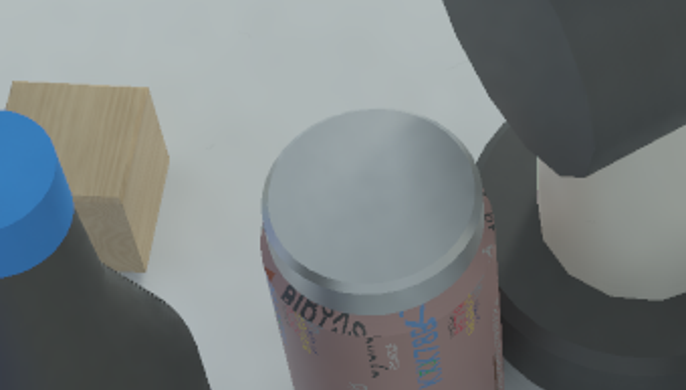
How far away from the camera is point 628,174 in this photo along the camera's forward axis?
55.1 centimetres

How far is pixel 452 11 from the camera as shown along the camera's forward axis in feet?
1.79

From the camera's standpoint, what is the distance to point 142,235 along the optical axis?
660 mm

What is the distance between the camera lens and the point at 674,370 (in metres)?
0.60

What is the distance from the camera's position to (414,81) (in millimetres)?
701

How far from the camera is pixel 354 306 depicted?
530mm
